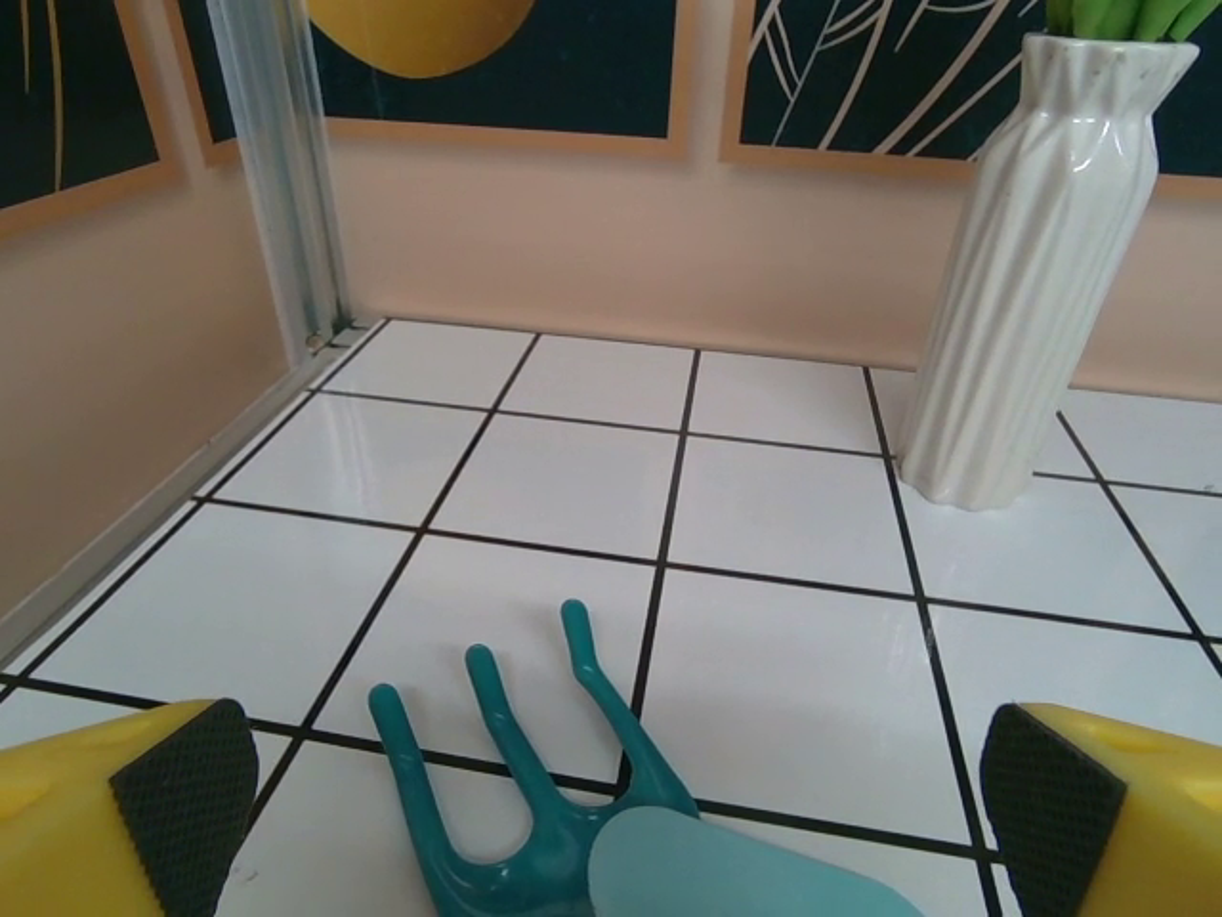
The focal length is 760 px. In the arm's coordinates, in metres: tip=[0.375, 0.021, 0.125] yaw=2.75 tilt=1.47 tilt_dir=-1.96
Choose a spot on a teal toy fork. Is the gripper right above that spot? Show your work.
Teal toy fork: at (516, 765)
Where the gripper would land: below the picture
Offset right in the picture ≈ -0.025 m
Offset up in the picture ≈ 0.077 m
Picture right, in the arm's axes = (cos(yaw), sin(yaw)) = (cos(2.75), sin(2.75)) = (-0.924, 0.382)
Picture up, in the arm's axes = (-sin(yaw), cos(yaw)) = (-0.382, -0.924)
Move = offset right · picture right + offset up · picture up = -0.025 · (-0.924, 0.382) + 0.077 · (-0.382, -0.924) = (-0.006, -0.081) m
Goal = tip + move = (0.375, 0.021) + (-0.006, -0.081) = (0.369, -0.060) m
Length of the move = √((-0.006)² + (-0.081)²) = 0.081 m
Lined up (within 0.02 m)? 0.081 ≥ 0.02, so no
